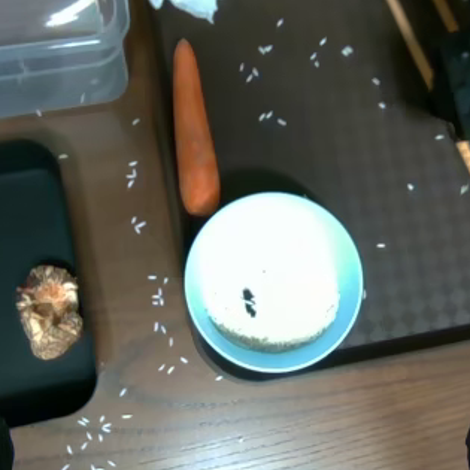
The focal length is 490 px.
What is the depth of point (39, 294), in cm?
33.3
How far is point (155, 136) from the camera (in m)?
0.373
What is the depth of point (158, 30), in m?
0.377
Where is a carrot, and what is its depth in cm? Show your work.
Location: (194, 136)
Endpoints: (187, 42), (202, 216)
Size in the image = √((202 - 187)² + (216 - 42)²) = 175 px
True size ≈ 13.5 cm
Depth = focal length · true size / size in the image = 490 · 13.5 / 175 = 37.8 cm
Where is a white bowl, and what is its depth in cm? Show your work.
Location: (266, 206)
Endpoints: (210, 219), (336, 345)
Size in the image = √((336 - 210)² + (345 - 219)²) = 178 px
True size ≈ 12.0 cm
Depth = focal length · true size / size in the image = 490 · 12.0 / 178 = 33.0 cm
